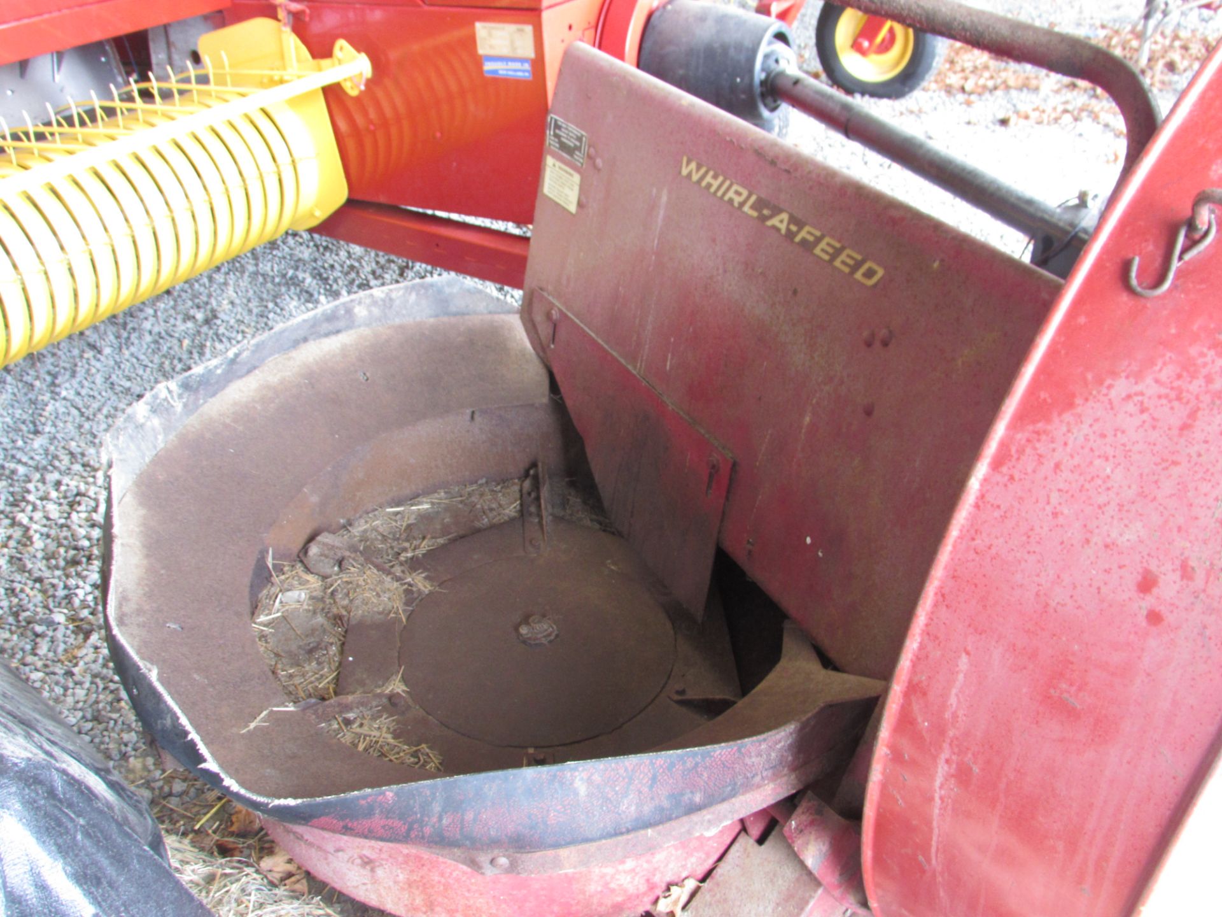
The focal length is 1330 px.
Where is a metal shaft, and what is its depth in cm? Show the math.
Pixel: (924, 156)
Edge pixels: (772, 76), (1068, 235)
Span in pixels = √((1068 − 772)² + (235 − 76)²) = 336 px
Real span ≈ 68.8 cm
Distance from the camera = focal length × real span / span in pixels = 1330 × 68.8 / 336 = 272.3 cm
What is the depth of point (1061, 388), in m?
1.57
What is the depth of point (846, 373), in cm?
209.7
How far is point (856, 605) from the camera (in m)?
2.09
